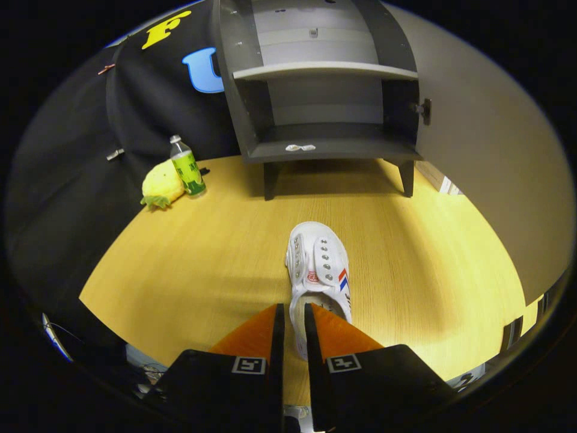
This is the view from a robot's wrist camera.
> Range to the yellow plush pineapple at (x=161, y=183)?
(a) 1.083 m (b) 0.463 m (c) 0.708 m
b
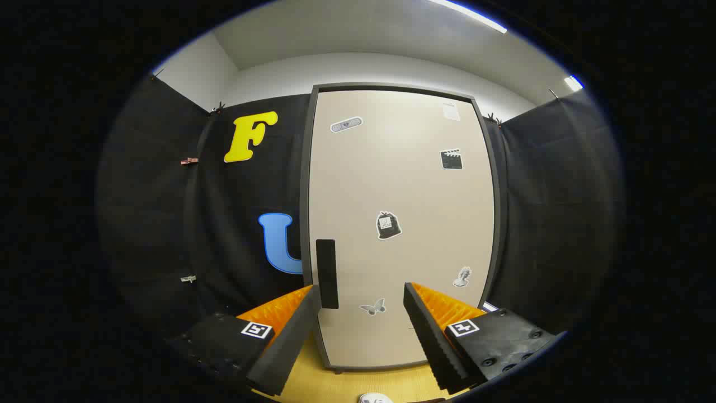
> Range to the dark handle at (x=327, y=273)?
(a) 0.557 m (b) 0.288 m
b
